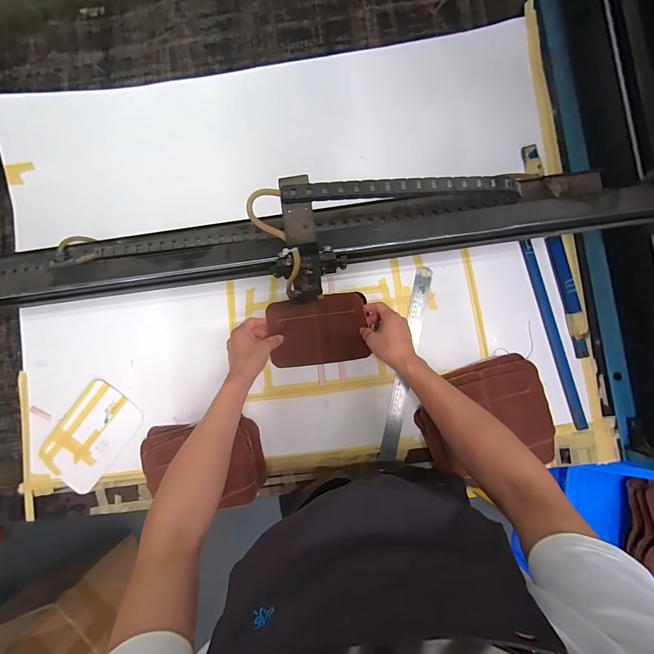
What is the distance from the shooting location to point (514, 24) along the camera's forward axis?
0.624 m

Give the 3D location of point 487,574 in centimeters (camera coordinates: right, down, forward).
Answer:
(12.8, 19.8, 26.0)

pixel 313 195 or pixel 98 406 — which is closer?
pixel 313 195

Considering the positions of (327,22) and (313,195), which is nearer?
(313,195)

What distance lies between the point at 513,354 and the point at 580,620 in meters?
0.440

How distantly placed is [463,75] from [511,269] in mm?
376

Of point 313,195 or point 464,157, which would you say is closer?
point 313,195

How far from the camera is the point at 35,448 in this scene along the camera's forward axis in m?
0.609

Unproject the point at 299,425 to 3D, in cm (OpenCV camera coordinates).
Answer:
(-5.3, 18.9, 61.8)

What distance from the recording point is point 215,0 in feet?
2.200

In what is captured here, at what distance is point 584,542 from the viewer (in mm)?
294

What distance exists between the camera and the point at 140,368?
2.054 feet

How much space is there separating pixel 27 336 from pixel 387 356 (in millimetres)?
709

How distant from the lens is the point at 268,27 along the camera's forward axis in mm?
667

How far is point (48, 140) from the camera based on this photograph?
638mm

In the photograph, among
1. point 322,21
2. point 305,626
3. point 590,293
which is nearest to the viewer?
point 305,626

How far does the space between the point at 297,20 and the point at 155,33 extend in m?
0.294

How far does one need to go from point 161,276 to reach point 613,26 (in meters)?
0.816

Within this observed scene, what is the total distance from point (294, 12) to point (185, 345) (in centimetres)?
71.0

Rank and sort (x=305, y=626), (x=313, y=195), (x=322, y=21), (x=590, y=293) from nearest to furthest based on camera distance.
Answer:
(x=305, y=626)
(x=313, y=195)
(x=590, y=293)
(x=322, y=21)

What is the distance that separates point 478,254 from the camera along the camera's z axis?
61.4 cm

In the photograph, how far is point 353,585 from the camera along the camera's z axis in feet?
0.917

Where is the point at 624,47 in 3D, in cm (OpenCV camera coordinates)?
(46.5, -43.7, 52.5)
